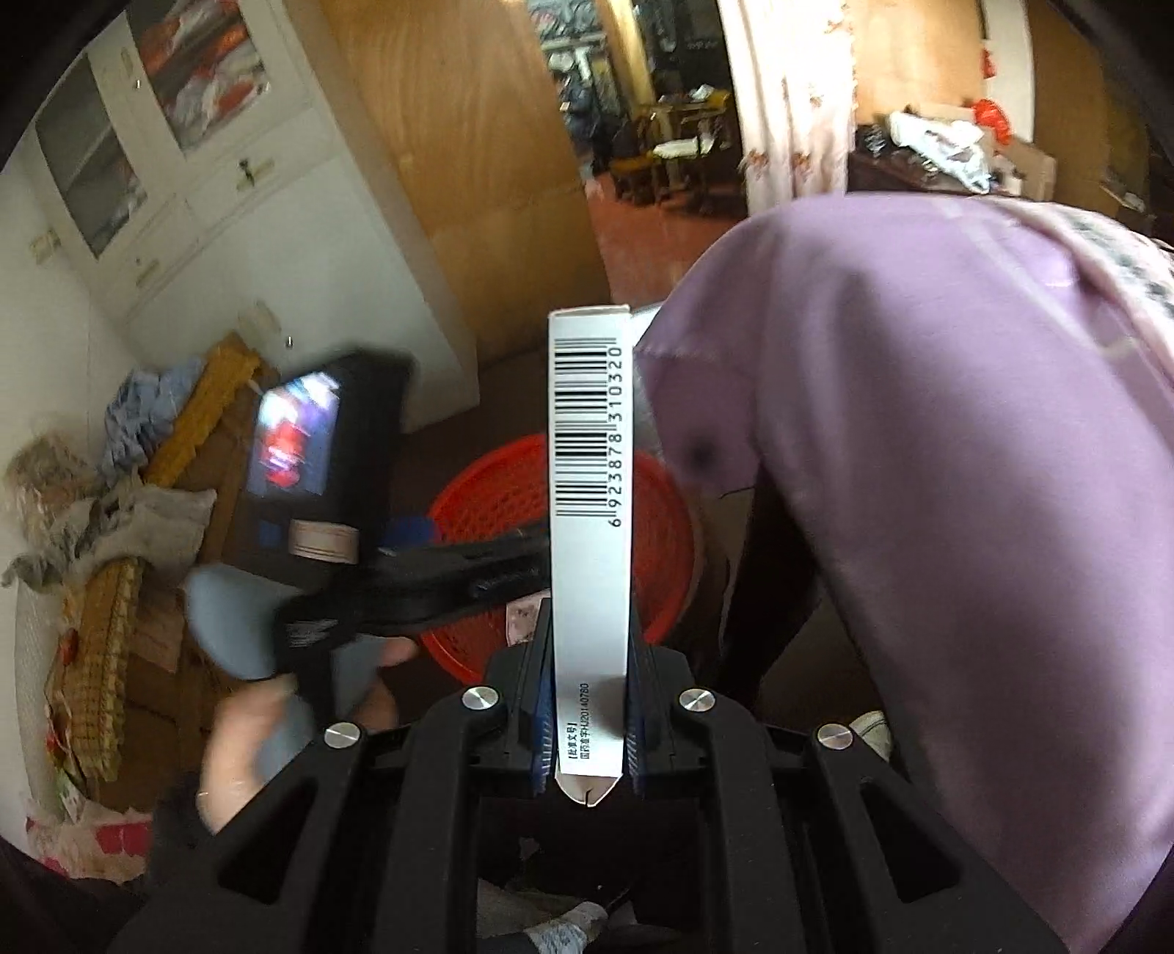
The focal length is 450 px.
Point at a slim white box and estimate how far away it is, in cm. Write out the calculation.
Position in the image: (591, 514)
Edges: (550, 555), (631, 555)
Size in pixels = 631 - 550 = 81 px
Physical size ~ 1.5 cm
Depth = focal length * physical size / size in pixels = 450 * 1.5 / 81 = 8.3 cm
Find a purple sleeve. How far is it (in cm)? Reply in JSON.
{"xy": [918, 478], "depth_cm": 9.2}
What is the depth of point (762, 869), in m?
0.037
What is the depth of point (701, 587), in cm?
29.6
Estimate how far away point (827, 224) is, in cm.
12.6
